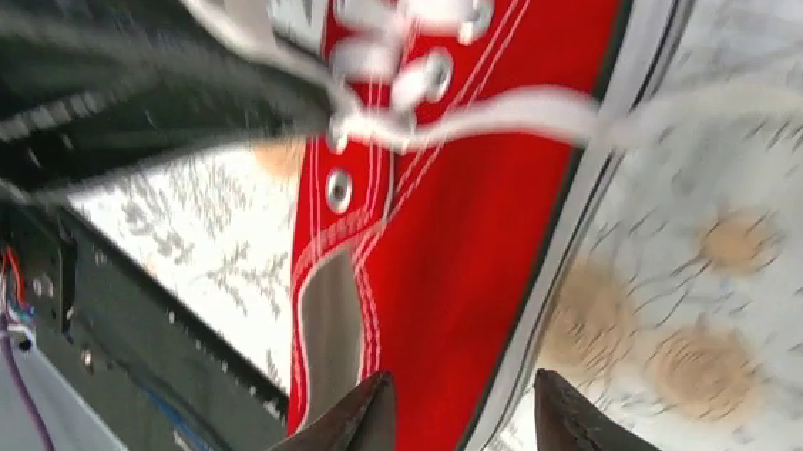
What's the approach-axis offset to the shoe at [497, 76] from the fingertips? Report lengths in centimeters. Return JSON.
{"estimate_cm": 5.0}
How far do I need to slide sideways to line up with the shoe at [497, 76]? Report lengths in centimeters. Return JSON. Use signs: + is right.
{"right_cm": 0.8}
